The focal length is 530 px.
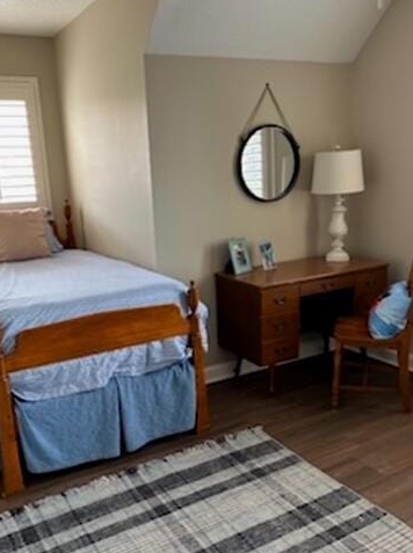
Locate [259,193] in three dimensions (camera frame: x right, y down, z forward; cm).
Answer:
(35, -55, 358)

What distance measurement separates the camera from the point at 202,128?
131 inches

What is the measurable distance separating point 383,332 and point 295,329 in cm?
53

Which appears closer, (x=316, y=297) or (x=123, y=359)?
(x=123, y=359)

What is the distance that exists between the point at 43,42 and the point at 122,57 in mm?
1297

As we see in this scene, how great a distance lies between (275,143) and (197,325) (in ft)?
4.86

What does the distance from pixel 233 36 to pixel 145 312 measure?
178cm

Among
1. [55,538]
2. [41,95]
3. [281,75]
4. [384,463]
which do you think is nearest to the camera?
[55,538]

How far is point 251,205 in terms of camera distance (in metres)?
3.59

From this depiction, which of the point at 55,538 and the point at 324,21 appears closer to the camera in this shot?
the point at 55,538

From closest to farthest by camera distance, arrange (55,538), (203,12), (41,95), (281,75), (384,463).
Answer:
(55,538), (384,463), (203,12), (281,75), (41,95)

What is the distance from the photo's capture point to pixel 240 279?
3.28m

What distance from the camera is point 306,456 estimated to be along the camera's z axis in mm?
2602

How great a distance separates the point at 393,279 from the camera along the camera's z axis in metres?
3.71

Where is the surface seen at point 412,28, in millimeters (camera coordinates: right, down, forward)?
(1247, -1503, 3334)

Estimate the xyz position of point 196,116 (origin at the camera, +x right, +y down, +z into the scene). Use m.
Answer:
(-0.06, -0.98, 3.31)

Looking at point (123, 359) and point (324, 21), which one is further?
point (324, 21)

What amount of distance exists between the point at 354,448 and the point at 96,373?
1337 mm

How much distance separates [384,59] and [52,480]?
3.23m

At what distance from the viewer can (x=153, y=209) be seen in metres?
3.26

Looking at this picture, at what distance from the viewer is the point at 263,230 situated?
12.0ft

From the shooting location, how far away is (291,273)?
340 centimetres

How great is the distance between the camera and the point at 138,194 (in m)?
3.39
